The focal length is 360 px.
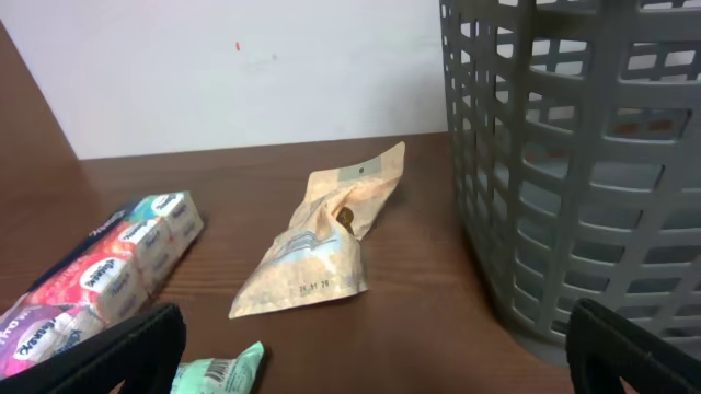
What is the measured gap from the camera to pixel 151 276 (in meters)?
0.340

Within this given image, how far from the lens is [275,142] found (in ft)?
2.120

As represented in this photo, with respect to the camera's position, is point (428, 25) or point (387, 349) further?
point (428, 25)

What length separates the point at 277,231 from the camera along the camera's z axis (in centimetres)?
42.3

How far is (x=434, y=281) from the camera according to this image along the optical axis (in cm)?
33.1

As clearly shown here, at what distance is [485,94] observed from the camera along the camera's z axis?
0.209 meters

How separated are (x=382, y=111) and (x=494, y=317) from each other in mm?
405

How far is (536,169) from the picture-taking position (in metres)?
0.175

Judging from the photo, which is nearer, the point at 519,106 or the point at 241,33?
the point at 519,106

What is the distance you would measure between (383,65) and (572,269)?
1.484ft

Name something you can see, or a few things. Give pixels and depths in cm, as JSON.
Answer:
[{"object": "container", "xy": [570, 175], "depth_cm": 16.1}]

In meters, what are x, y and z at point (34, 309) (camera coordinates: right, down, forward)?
(-0.238, 0.084, 0.264)

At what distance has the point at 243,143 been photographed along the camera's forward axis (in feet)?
2.132

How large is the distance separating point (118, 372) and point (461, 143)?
27.6 centimetres

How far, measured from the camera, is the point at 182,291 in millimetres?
352

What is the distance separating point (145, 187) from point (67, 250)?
5.88 inches

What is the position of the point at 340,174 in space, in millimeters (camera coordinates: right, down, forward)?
(-16, -31, 472)

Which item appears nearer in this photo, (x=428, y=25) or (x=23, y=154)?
(x=428, y=25)
